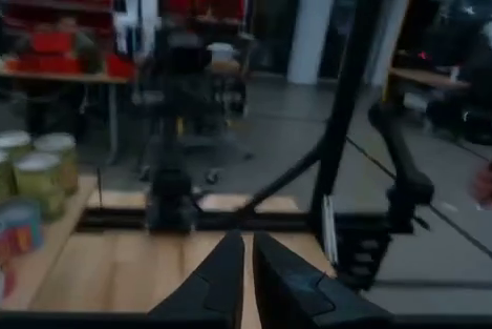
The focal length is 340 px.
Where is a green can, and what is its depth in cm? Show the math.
Location: (37, 167)
Edges: (36, 153), (43, 217)
Span in pixels = √((43 − 36)² + (217 − 153)²) = 64 px
True span ≈ 10.1 cm
Distance = focal length × true span ÷ span in pixels = 340 × 10.1 ÷ 64 = 53.7 cm
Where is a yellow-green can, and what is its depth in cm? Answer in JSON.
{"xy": [12, 141], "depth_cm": 58.7}
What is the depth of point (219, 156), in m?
3.504
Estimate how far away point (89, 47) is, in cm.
279.6
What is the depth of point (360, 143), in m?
4.256
